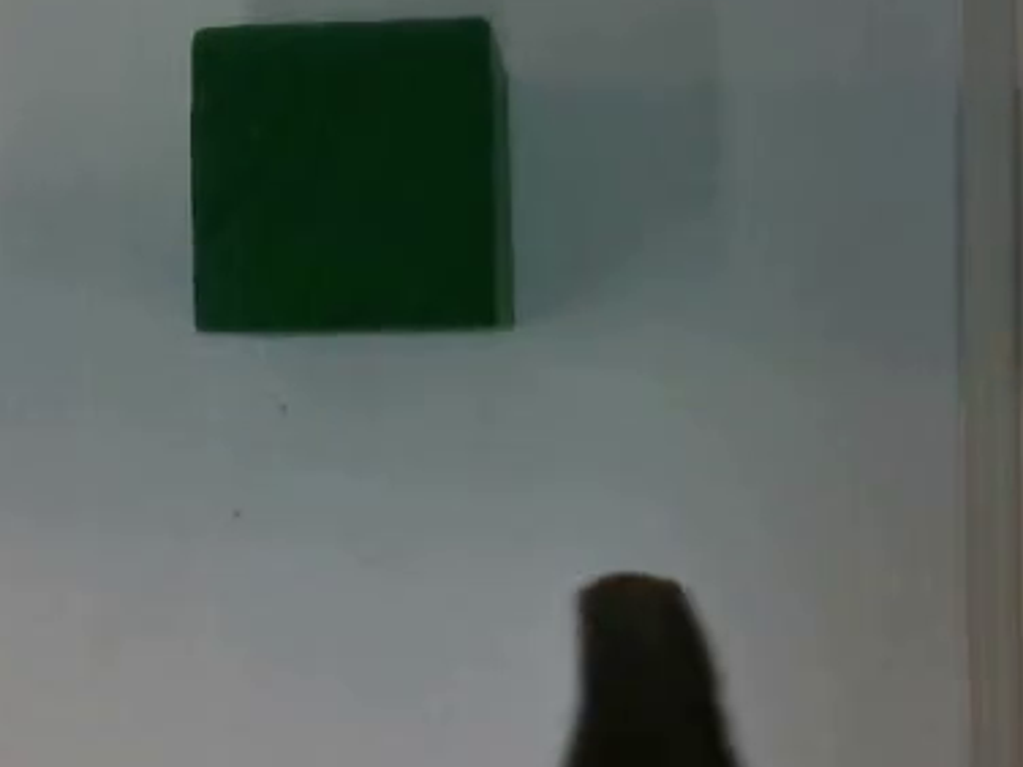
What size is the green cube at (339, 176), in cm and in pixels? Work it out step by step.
Real span ~ 5.0 cm
Edge pixels: (190, 181), (508, 172)
Span in pixels = sqrt((508 - 190)**2 + (181 - 172)**2) = 318 px
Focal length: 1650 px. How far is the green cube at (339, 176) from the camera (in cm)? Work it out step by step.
Depth = focal length * real span / span in pixels = 1650 * 5.0 / 318 = 25.9 cm
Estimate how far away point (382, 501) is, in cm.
30.6
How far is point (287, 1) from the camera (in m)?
0.32
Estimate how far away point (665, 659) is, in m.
0.10
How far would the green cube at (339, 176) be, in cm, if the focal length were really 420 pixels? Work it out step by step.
Depth = focal length * real span / span in pixels = 420 * 5.0 / 318 = 6.6 cm
